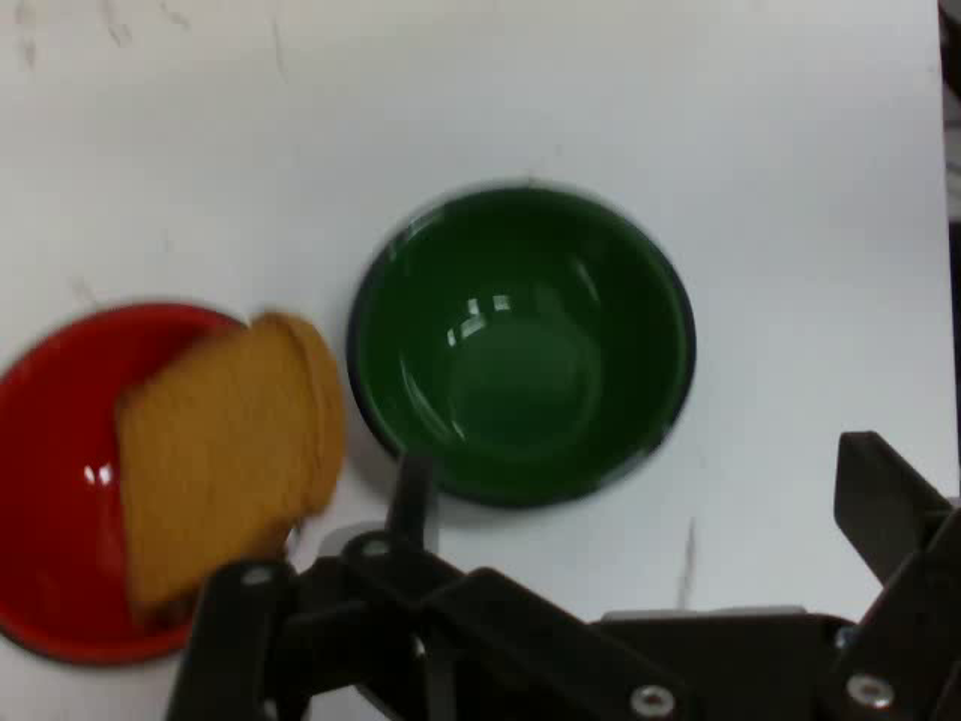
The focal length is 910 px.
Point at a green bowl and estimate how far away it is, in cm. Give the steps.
Pixel: (523, 343)
Endpoints: (382, 250), (663, 442)
Apparent span = √((663 − 382)² + (442 − 250)²) = 340 px
Physical span ≈ 15.4 cm
Distance = focal length × physical span ÷ apparent span = 910 × 15.4 ÷ 340 = 41.2 cm
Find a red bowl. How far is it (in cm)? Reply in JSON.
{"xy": [62, 497], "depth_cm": 40.2}
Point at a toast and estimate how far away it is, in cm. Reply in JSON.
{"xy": [225, 451], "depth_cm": 39.3}
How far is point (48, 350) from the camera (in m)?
0.399
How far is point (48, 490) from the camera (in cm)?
39.9
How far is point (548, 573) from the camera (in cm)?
40.7
